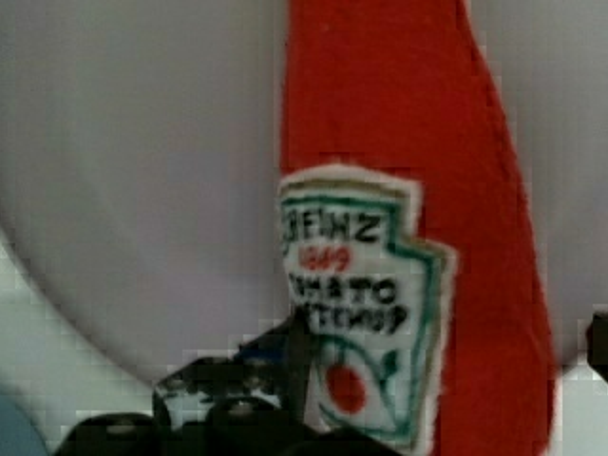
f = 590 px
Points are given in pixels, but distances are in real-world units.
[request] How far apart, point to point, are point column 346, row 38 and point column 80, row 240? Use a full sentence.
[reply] Taking depth into account, point column 346, row 38 and point column 80, row 240 are 10.7 cm apart.
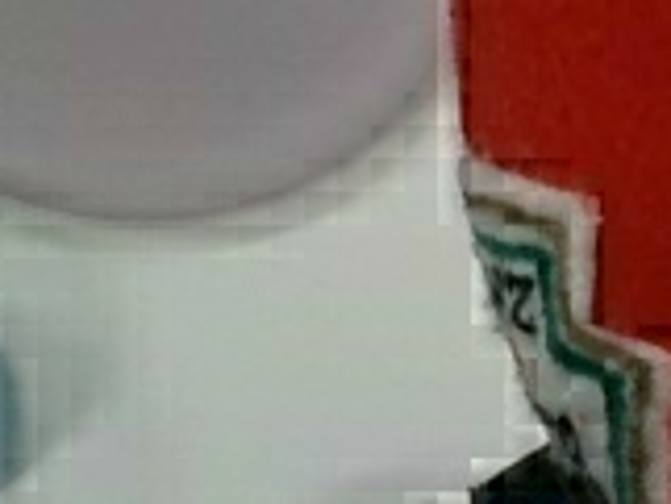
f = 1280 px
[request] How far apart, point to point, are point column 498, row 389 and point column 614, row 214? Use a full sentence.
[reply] Taking depth into account, point column 498, row 389 and point column 614, row 214 are 29.7 cm apart.
